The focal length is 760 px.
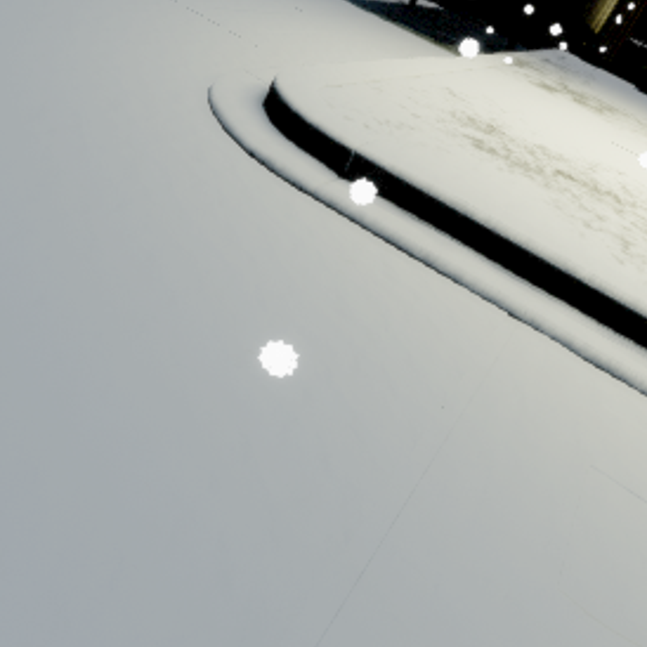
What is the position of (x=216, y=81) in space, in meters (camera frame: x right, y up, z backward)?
(-0.79, 1.76, -5.32)

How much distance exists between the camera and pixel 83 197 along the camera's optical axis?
3.27 m

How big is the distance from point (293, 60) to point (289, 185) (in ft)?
11.0

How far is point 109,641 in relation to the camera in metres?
1.69

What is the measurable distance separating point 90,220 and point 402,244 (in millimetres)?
1827

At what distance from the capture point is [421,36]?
12.6 meters

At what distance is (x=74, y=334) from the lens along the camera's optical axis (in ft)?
8.08

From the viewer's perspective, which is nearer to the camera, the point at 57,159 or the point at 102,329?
the point at 102,329

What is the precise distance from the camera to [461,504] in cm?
266

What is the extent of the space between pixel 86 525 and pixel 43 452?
0.26m

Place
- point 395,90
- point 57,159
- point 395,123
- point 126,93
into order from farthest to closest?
point 395,90 > point 395,123 > point 126,93 > point 57,159

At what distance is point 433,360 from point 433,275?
3.01ft

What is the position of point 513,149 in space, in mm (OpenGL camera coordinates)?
(1564, 1481, -6493)

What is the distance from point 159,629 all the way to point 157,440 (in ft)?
1.99

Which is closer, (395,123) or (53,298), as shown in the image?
(53,298)

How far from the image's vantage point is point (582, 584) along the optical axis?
2606 millimetres

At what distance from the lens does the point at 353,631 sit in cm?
201

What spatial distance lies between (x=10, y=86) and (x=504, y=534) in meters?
3.32

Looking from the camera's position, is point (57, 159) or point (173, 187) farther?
point (173, 187)

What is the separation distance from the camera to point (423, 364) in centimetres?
333

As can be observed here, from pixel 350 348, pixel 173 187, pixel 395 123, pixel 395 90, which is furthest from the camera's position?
pixel 395 90

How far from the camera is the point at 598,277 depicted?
4334mm

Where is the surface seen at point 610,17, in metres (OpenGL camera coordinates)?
(9.24, 10.08, -25.30)
